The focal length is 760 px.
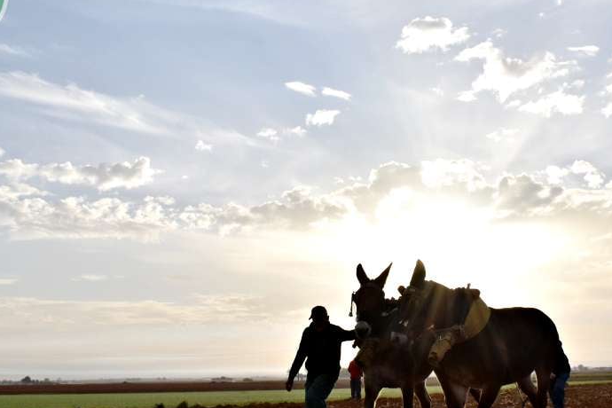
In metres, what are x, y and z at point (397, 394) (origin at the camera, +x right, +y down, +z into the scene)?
(5.38, 11.21, 43.70)

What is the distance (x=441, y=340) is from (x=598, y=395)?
24944 millimetres

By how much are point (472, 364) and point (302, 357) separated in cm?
285

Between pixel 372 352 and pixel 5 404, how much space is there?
89.7 feet

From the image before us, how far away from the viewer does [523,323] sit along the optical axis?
1299cm

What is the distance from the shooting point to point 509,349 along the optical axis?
12563 millimetres

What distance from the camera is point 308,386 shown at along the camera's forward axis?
1308 centimetres

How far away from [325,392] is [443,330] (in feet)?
7.70

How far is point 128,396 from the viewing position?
162 feet

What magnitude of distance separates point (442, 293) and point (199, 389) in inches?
2543

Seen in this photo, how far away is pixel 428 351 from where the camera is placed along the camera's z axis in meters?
11.9

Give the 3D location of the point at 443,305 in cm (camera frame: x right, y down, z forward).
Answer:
(225, 168, 1223)

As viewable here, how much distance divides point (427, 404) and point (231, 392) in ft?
160

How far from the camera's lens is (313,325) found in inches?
508

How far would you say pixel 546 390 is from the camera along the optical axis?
13580 millimetres

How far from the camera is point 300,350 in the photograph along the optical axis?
12.9 meters

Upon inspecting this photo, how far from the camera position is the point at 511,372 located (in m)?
12.5

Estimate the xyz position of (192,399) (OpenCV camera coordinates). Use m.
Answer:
(-6.23, 10.93, 42.51)
